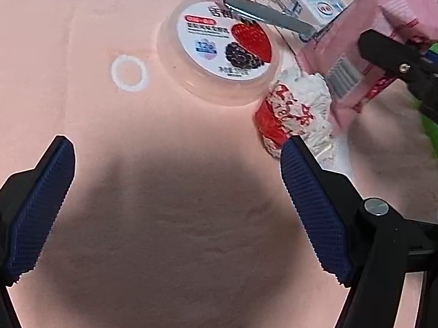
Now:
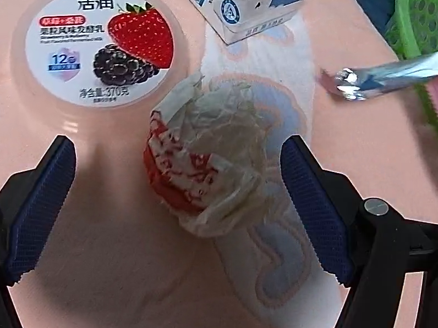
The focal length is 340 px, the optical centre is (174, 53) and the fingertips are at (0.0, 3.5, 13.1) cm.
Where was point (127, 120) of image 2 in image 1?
[245, 90]
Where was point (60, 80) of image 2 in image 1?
[204, 59]
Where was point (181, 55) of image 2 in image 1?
[275, 57]
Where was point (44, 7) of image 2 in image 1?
[186, 9]
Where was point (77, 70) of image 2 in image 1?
[215, 54]
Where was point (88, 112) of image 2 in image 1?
[223, 82]
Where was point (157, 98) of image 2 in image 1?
[263, 80]
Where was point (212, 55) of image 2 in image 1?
[288, 62]
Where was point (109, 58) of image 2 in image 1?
[234, 50]
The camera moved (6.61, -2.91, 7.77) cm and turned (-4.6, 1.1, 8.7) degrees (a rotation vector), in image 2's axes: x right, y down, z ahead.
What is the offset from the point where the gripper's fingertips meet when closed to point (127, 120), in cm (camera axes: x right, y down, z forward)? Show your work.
Same point in image 1: (245, 90)
Lens distortion: small
Without the rotation = (245, 90) rotated by (4.6, -1.1, -8.7) degrees = (241, 52)
Parallax in x = 241 − 127 = 114 px
Pixels from centre = 241 − 174 = 67 px
Depth = (focal length × move right − pixels from centre × move ahead) / parallax = (340 × 6.61 − 67 × 7.77) / 114 = (2247.4 − 520.59) / 114 = 1726.81 / 114 = 15.1 cm
Right of the camera = (x − centre x) × depth / focal length = (127 − 174) × 15.1 / 340 = -2.1 cm
Down from the camera = (y − centre y) × depth / focal length = (120 − 53) × 15.1 / 340 = 3.0 cm
From the fingertips = (right, down, depth) − fingertips = (-2.1, 3.0, 15.1) − (0.0, 3.5, 13.1) = (-2.1, -0.5, 2.0) cm
Between the fingers? no
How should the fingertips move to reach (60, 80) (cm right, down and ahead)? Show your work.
Same point in image 1: (204, 59)
Lens distortion: small
Without the rotation = (204, 59) rotated by (4.6, -1.1, -8.7) degrees = (196, 28)
Parallax in x = 196 − 60 = 136 px
Pixels from centre = 196 − 174 = 22 px
Depth = (focal length × move right − pixels from centre × move ahead) / parallax = (340 × 6.61 − 22 × 7.77) / 136 = (2247.4 − 170.94) / 136 = 2076.46 / 136 = 15.3 cm
Right of the camera ≈ -5.4 cm
Down from the camera ≈ 1.3 cm
From the fingertips = (right, down, depth) − fingertips = (-5.4, 1.3, 15.3) − (0.0, 3.5, 13.1) = (-5.4, -2.2, 2.2) cm
Between the fingers? no
